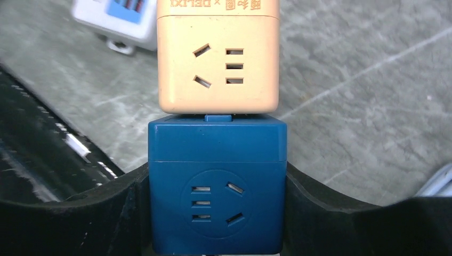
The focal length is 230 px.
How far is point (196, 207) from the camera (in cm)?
9.8
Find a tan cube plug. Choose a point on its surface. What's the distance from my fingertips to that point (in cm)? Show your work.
Where the fingertips would meet: at (221, 156), depth: about 14.9 cm
Tan cube plug: at (218, 58), depth: about 10.0 cm
Forward = object depth - fingertip depth = 10.0 - 14.9 = -4.9 cm
Right of the fingertips: about 0.1 cm
Down from the fingertips: about -4.8 cm
Total distance = sqrt(forward^2 + right^2 + down^2) = sqrt((-4.9)^2 + 0.1^2 + (-4.8)^2) = 6.9 cm
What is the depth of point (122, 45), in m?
0.24
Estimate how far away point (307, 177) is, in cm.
9.8
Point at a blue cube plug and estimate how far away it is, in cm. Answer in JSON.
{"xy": [217, 186], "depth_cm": 9.8}
